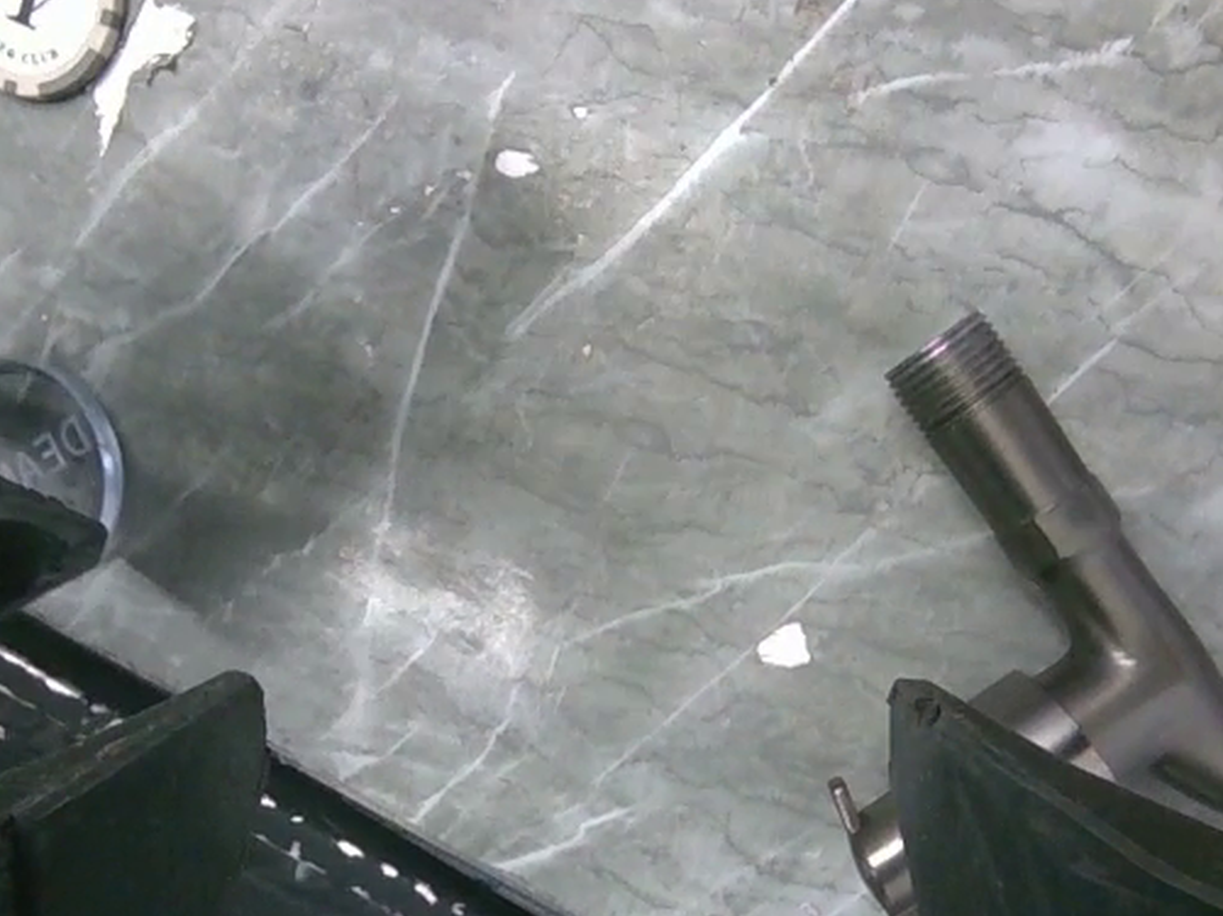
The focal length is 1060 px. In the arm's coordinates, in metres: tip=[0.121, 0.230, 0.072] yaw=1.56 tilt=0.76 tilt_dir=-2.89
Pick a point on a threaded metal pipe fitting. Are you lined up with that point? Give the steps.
Threaded metal pipe fitting: pixel (1121, 619)
Where the gripper would land if it went straight down: (661, 615)
Gap right in the image ≈ 0.082 m
Gap up in the image ≈ 0.006 m
Image right, in the arm's axes = (cos(yaw), sin(yaw)) = (cos(1.56), sin(1.56)) = (0.011, 1.000)
Image up, in the arm's axes = (-sin(yaw), cos(yaw)) = (-1.000, 0.011)
Move = gap right × image right + gap up × image up = 0.082 × (0.011, 1.000) + 0.006 × (-1.000, 0.011) = (-0.005, 0.082) m
Goal = tip + move = (0.121, 0.230) + (-0.005, 0.082) = (0.116, 0.312) m
Distance to move = √((-0.005)² + 0.082²) = 0.082 m
Lined up (within 0.02 m)? 0.082 ≥ 0.02, so no
